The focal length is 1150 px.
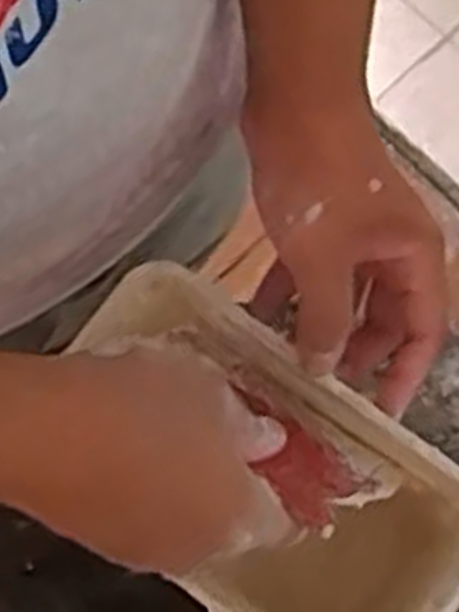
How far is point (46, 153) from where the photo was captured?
38.0 cm

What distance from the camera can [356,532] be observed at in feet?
1.89

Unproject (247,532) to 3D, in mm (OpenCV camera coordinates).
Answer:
(7, 81, 415)

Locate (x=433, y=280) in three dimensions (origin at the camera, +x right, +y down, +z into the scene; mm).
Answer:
(89, -11, 502)

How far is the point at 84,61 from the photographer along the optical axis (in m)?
0.36

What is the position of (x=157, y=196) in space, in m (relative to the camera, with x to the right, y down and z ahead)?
(-0.035, -0.053, 0.559)

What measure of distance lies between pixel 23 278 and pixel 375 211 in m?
0.17

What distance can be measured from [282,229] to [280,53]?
7.2 centimetres

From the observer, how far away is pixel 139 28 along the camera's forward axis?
0.38 metres

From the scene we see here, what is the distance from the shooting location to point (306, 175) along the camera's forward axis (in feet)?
1.54

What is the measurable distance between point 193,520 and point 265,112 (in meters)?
0.17

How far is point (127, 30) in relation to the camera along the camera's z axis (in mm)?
371

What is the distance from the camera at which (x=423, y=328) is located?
0.51 metres

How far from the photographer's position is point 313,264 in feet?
1.55

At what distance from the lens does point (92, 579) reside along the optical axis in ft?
1.84
